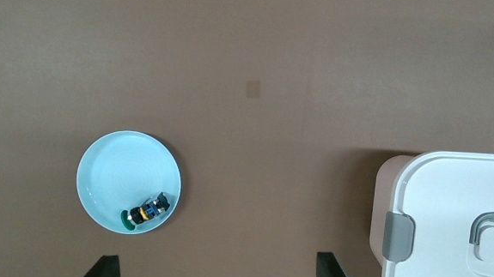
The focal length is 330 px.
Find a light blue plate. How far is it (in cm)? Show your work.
Location: (127, 167)
Opposite edges: (76, 182), (179, 182)
Size in the image = 179 - 76 = 103 px
Real size ~ 18.3 cm
Distance = focal length * real size / size in the image = 330 * 18.3 / 103 = 58.6 cm
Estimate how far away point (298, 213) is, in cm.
59.8
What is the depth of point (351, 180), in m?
0.591
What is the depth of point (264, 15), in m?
0.572
